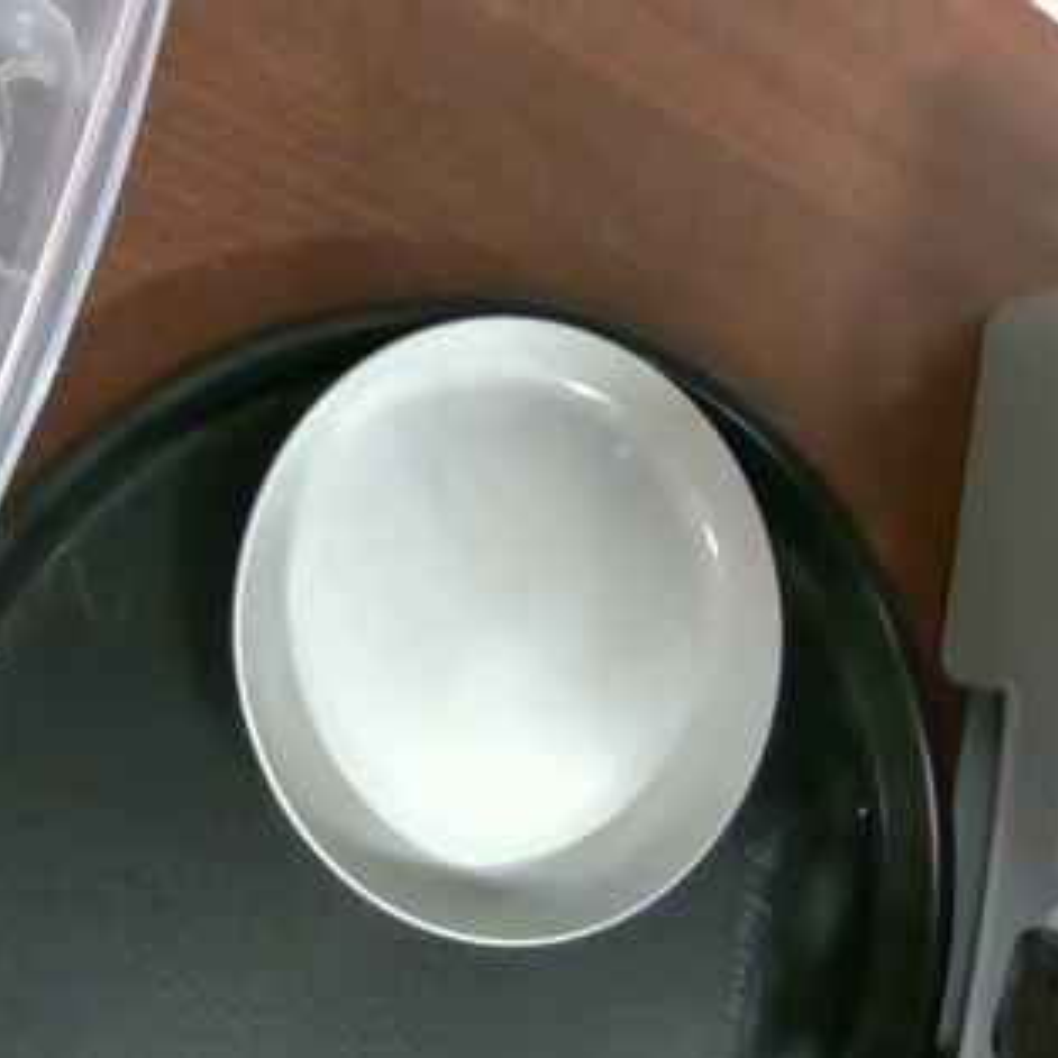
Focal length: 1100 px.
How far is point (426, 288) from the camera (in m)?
0.34
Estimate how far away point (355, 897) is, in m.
0.32
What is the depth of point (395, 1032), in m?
0.32
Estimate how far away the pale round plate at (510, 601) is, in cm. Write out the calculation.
Real size ≈ 19.1 cm
Opposite edges: (508, 318), (508, 945)
Size in the image = 945 - 318 = 627 px
Distance from the camera = focal length * real size / size in the image = 1100 * 19.1 / 627 = 33.5 cm
